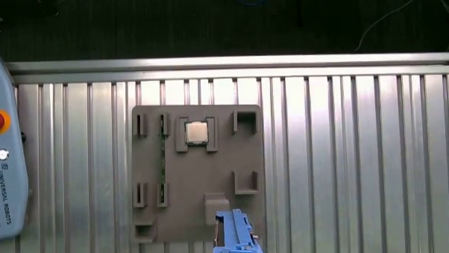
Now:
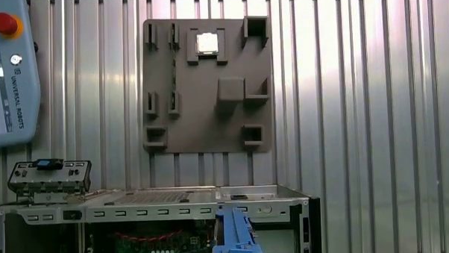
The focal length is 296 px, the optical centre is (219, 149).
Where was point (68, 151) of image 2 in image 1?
[57, 240]
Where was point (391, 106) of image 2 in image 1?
[384, 190]
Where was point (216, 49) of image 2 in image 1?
[206, 139]
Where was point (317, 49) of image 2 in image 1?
[308, 134]
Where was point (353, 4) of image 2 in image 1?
[346, 87]
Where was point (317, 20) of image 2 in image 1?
[309, 103]
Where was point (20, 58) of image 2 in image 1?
[7, 152]
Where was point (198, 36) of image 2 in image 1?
[187, 124]
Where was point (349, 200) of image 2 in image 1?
out of view
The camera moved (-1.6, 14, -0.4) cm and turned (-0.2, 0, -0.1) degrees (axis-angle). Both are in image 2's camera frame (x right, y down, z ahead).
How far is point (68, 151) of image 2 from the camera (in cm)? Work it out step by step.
In image 1: (57, 240)
Lens distortion: small
Without the rotation = (57, 240) rotated by (0.2, 0, 0.1) degrees = (57, 239)
Parallax in y = 239 - 151 = 88 px
Pixels from centre = 239 - 149 = 90 px
Depth = (focal length * move down - pixels from centre * move ahead) / parallax = (296 * 14 - 90 * (-0.4)) / 88 = (4144 - (-36)) / 88 = 4180 / 88 = 47.5 cm
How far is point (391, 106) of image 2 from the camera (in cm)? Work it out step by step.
In image 1: (384, 190)
Lens distortion: small
Without the rotation = (384, 190) rotated by (0.2, 0, 0.1) degrees = (384, 189)
Parallax in y = 189 - 106 = 83 px
Pixels from centre = 189 - 149 = 40 px
Depth = (focal length * move down - pixels from centre * move ahead) / parallax = (296 * 14 - 40 * (-0.4)) / 83 = (4144 - (-16)) / 83 = 4160 / 83 = 50.1 cm
